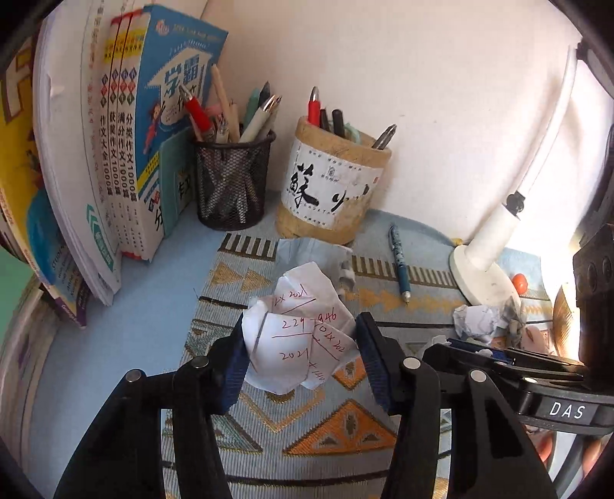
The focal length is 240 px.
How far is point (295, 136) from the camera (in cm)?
19.5
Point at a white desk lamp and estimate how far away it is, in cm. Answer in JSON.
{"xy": [482, 281], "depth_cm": 26.6}
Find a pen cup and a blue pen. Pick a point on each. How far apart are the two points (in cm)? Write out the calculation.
Pen cup: pixel (333, 175), depth ~ 19.0 cm
Blue pen: pixel (399, 258), depth ~ 26.5 cm
Gap in the image plane ~ 11.3 cm
Depth gap = 26.5 - 19.0 = 7.5 cm
Distance = sqrt(gap in the image plane**2 + depth gap**2) = sqrt(11.3**2 + 7.5**2) = 13.6 cm
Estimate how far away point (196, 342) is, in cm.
14.9
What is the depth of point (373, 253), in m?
0.273
